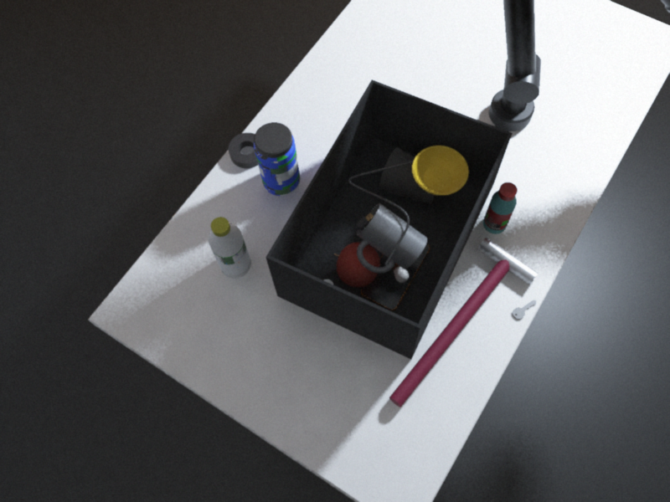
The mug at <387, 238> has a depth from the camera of 1.11 meters.
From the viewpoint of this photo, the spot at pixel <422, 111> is 1.19 meters away.
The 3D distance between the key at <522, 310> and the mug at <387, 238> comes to 0.28 meters.
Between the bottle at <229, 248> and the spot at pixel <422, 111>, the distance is 0.41 meters.
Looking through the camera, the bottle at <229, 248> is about 1.12 meters away.
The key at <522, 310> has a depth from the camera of 1.18 meters.
